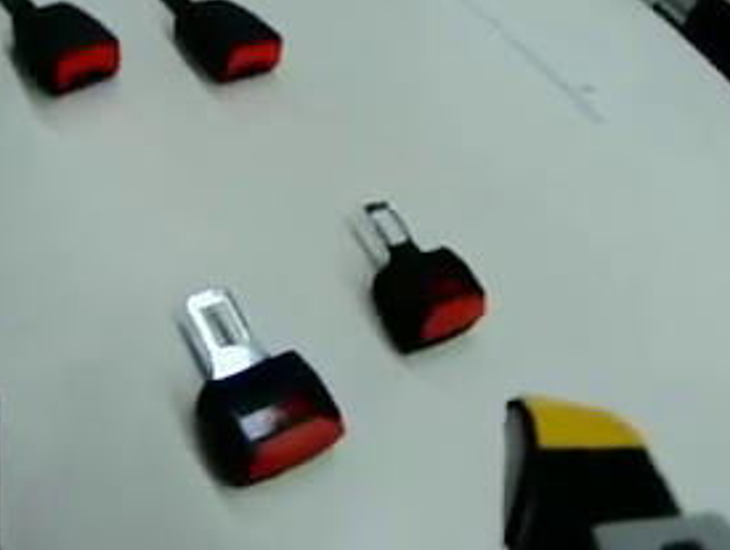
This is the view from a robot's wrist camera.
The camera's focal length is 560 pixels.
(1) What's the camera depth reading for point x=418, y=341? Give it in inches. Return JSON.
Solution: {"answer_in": 10.9}
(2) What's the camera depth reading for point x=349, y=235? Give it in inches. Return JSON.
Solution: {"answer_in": 12.5}
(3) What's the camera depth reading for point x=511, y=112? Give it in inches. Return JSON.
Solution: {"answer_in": 18.2}
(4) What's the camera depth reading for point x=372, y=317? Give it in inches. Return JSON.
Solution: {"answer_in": 11.6}
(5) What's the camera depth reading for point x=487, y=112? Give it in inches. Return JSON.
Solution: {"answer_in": 17.6}
